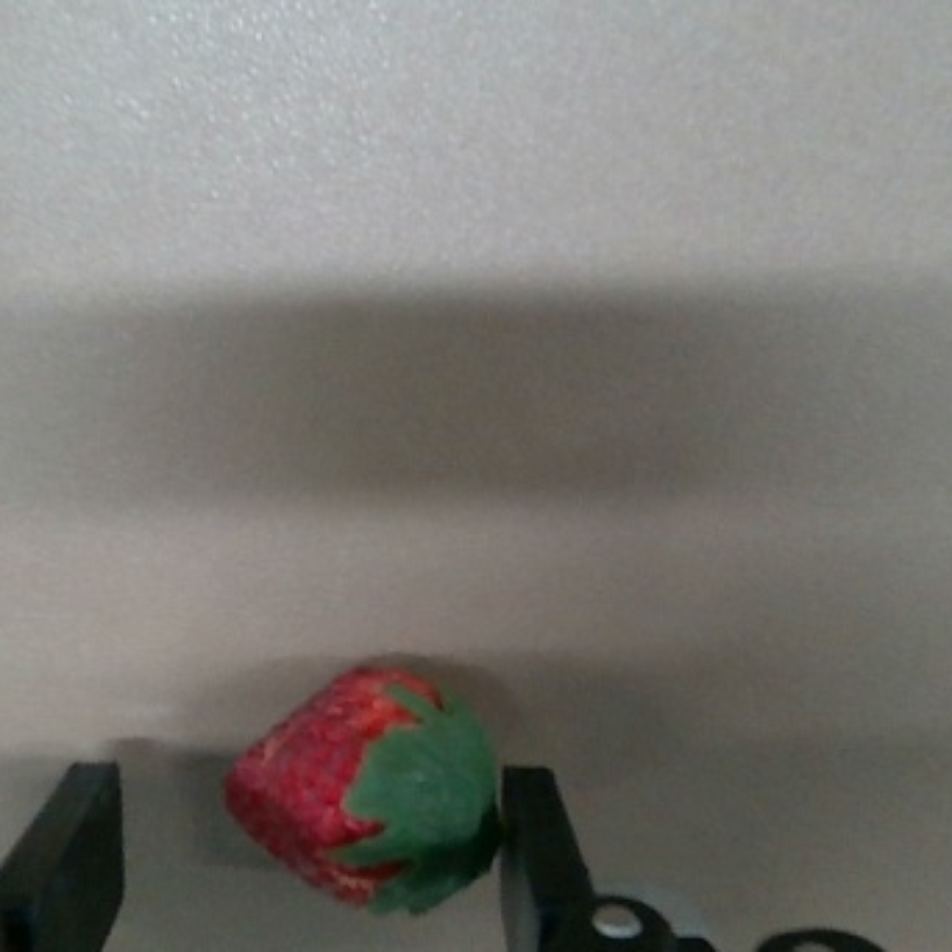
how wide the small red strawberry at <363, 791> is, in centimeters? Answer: approximately 3.0 cm
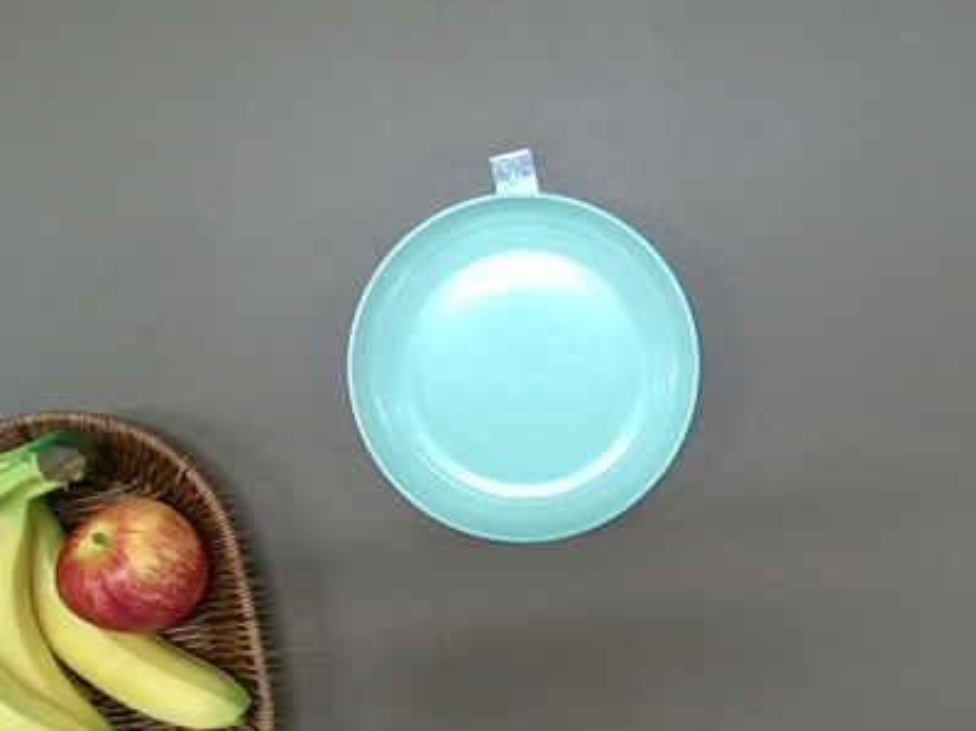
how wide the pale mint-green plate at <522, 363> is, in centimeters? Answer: approximately 19.6 cm
